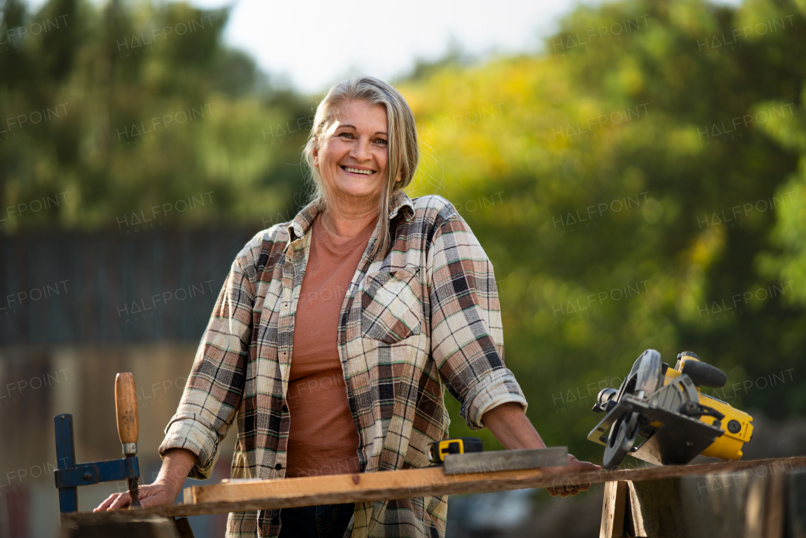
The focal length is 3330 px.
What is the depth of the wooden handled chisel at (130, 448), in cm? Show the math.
Endpoints: (123, 373), (135, 508)
Actual span ≈ 22.1 cm
Span in pixels = √((135 - 123)² + (508 - 373)²) = 136 px
Depth = focal length · actual span / span in pixels = 3330 · 22.1 / 136 = 541.1 cm
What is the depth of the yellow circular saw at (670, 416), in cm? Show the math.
Endpoints: (588, 434), (751, 434)
Actual span ≈ 26.7 cm
Span in pixels = 751 - 588 = 163 px
Depth = focal length · actual span / span in pixels = 3330 · 26.7 / 163 = 545.5 cm
